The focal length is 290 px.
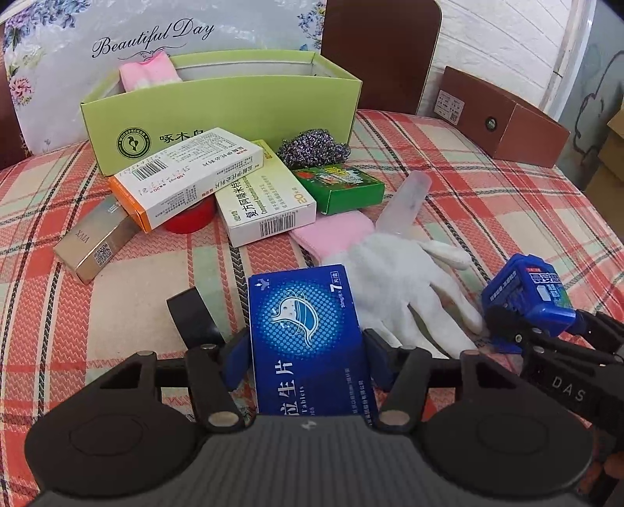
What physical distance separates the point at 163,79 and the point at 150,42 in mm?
71

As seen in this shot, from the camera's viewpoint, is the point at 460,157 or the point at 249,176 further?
the point at 460,157

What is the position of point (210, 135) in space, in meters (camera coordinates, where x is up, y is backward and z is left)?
(0.115, -0.232, 0.087)

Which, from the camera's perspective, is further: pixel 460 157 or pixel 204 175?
pixel 460 157

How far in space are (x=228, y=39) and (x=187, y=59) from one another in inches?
2.42

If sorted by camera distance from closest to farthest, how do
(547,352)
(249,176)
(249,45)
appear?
(547,352) → (249,176) → (249,45)

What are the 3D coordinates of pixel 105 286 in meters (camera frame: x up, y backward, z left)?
(-0.016, -0.172, 0.146)

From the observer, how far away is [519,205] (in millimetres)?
327

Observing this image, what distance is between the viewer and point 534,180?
39.7 centimetres

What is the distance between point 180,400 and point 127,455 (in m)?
0.104

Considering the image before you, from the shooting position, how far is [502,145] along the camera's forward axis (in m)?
0.375

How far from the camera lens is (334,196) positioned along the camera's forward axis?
0.216 metres

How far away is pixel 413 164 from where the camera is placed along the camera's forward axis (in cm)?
33.3

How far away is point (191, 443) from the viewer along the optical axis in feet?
0.163

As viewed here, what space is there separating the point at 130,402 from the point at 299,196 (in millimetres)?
180

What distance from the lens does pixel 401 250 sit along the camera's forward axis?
0.628ft

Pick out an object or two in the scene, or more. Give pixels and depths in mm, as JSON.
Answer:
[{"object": "scourer", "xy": [312, 148], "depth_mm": 254}, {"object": "white glove", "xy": [394, 281], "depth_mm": 180}, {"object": "green carton", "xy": [339, 187], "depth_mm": 219}, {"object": "blue tablet box", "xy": [307, 332], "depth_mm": 138}, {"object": "open green box", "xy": [218, 113], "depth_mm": 239}, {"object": "tub", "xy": [526, 293], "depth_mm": 155}]

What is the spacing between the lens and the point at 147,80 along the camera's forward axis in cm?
26.5
